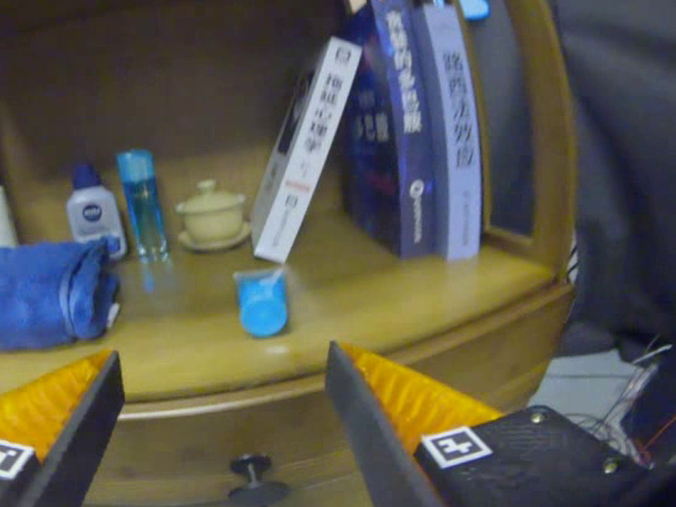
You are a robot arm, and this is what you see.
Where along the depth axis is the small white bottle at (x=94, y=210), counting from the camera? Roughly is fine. 39 cm
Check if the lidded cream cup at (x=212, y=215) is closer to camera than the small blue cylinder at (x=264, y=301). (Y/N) N
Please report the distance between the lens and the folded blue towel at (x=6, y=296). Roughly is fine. 21 cm
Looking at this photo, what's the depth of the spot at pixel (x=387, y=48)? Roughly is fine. 31 cm
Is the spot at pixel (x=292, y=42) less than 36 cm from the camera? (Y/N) N
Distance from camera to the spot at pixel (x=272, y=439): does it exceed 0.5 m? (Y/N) N
